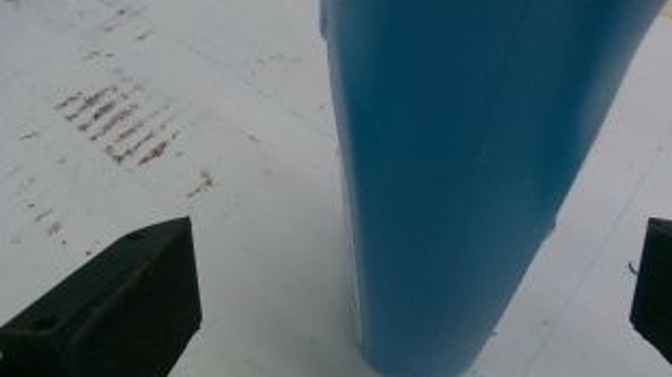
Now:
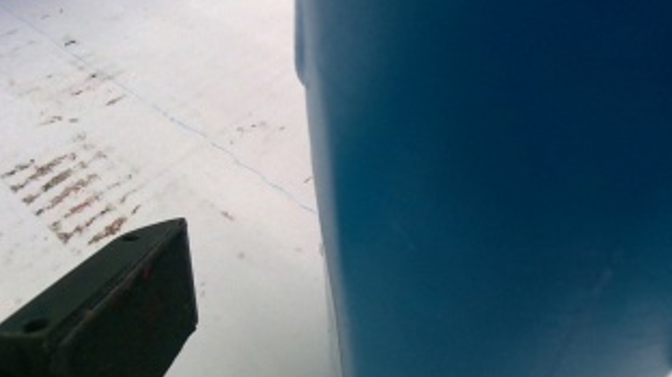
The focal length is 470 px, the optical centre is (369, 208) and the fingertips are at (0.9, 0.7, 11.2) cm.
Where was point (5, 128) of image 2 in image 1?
[50, 63]
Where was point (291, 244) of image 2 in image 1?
[309, 162]
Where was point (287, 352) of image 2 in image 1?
[309, 248]
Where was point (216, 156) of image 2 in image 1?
[240, 86]
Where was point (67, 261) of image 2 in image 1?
[123, 179]
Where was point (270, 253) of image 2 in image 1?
[291, 170]
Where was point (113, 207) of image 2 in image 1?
[155, 133]
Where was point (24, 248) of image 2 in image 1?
[87, 169]
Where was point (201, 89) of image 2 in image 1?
[221, 23]
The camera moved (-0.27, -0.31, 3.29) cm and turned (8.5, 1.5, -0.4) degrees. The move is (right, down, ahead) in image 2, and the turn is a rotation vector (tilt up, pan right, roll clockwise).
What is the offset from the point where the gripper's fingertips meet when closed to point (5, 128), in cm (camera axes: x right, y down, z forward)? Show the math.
Same point in image 1: (50, 63)
Lens distortion: small
Corrected for the turn = (50, 63) rotated by (-8.5, -1.5, 0.4) degrees = (44, 132)
Disparity in x = 44 − 5 = 39 px
Pixels from centre = 44 − 369 = -325 px
Depth = (focal length × move right − pixels from centre × move ahead) / disparity = (470 × (-0.27) − (-325) × 3.29) / 39 = (-126.9 − (-1069.25)) / 39 = 942.35 / 39 = 24.2 cm
Right of the camera ≈ -19.0 cm
Down from the camera ≈ -4.2 cm
Offset = (right, down, depth) − fingertips = (-19.0, -4.2, 24.2) − (0.9, 0.7, 11.2) = (-19.9, -4.9, 13.0) cm
Is that point where the fingertips would close? no
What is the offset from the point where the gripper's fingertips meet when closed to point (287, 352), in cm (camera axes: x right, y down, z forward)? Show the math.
Same point in image 1: (309, 248)
Lens distortion: small
Corrected for the turn = (309, 248) rotated by (-8.5, -1.5, 0.4) degrees = (294, 319)
Disparity in y = 319 − 352 = -33 px
Pixels from centre = 319 − 208 = 111 px
Depth = (focal length × move down − pixels from centre × move ahead) / disparity = (470 × (-0.31) − 111 × 3.29) / (-33) = (-145.7 − 365.19) / (-33) = -510.89 / (-33) = 15.5 cm
Right of the camera = (x − centre x) × depth / focal length = (287 − 369) × 15.5 / 470 = -2.7 cm
Down from the camera = (y − centre y) × depth / focal length = (352 − 208) × 15.5 / 470 = 4.7 cm
Offset = (right, down, depth) − fingertips = (-2.7, 4.7, 15.5) − (0.9, 0.7, 11.2) = (-3.6, 4.0, 4.3) cm
Is that point where the fingertips would close? no
